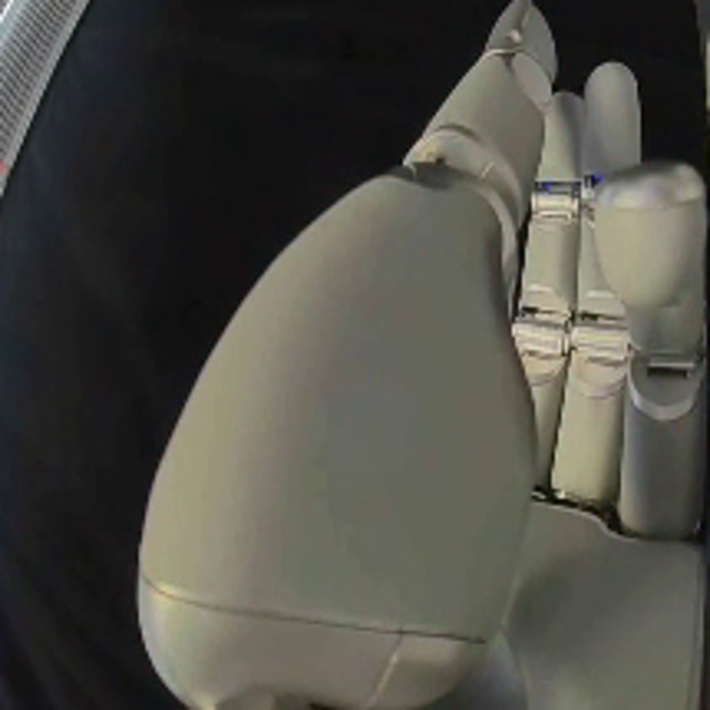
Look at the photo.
What's the camera depth reading for point column 71, row 397? Measure in millimeters.
Answer:
944 mm
What distance separates point column 378, row 137 from the camera? Measure in millimeters.
Answer:
740 mm
Please report the distance between the lens and point column 335, row 64. Measure in millimeters.
Answer:
806 mm
How far does point column 318, row 189 lie from the point of view of this shot? Measure in millimeters.
Answer:
772 mm
Given point column 668, row 97 and point column 391, row 61, return the one farther from the camera.
Answer:
Point column 391, row 61
How far into the scene is point column 213, row 90, counting from the camera? Measure in millimeters.
Answer:
937 mm
Please determine how far apart point column 391, row 61 and point column 378, row 137 are. Measure in millimeters.
Answer:
135 mm
